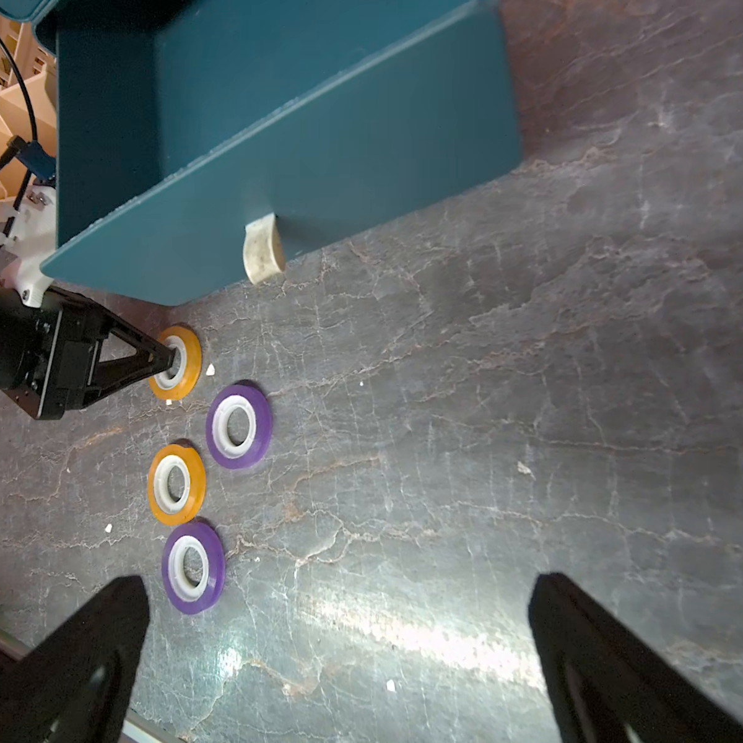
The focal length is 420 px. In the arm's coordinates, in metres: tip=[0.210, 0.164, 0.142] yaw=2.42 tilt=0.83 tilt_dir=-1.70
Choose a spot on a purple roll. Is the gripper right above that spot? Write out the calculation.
Purple roll: at (260, 417)
Going straight down, the gripper lands at: (472, 522)
Error right in the image ≈ -0.131 m
Error up in the image ≈ 0.052 m
Image right, in the arm's axes = (cos(yaw), sin(yaw)) = (cos(2.42), sin(2.42)) = (-0.751, 0.661)
Image up, in the arm's axes = (-sin(yaw), cos(yaw)) = (-0.661, -0.751)
Move = error right × image right + error up × image up = -0.131 × (-0.751, 0.661) + 0.052 × (-0.661, -0.751) = (0.064, -0.126) m
Target = tip + move = (0.210, 0.164) + (0.064, -0.126) = (0.274, 0.038) m
Distance to move = √(0.064² + (-0.126)²) = 0.141 m
Lined up (within 0.02 m)? 0.141 ≥ 0.02, so no
